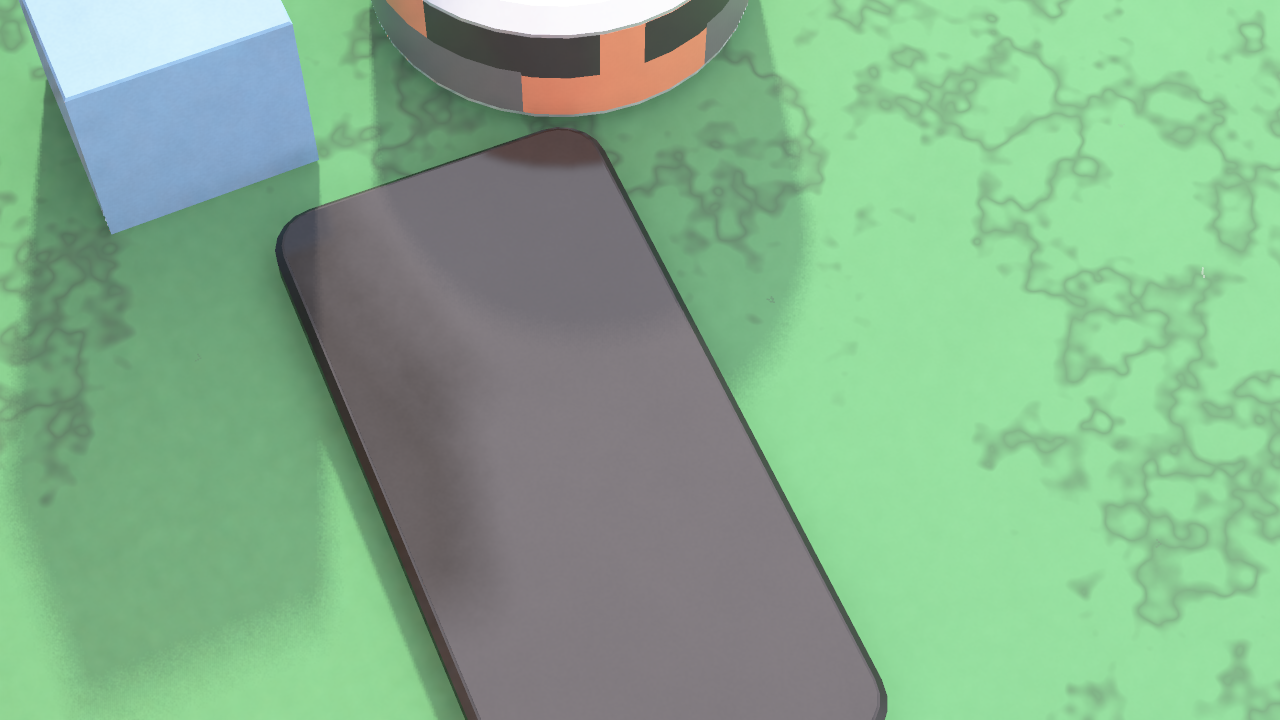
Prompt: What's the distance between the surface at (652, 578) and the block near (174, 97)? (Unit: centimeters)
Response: ~13.0 cm

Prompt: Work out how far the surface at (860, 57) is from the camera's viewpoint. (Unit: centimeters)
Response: Its depth is about 46.7 cm.

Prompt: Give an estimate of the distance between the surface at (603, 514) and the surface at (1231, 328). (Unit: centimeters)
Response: It comes to 13.4 cm.

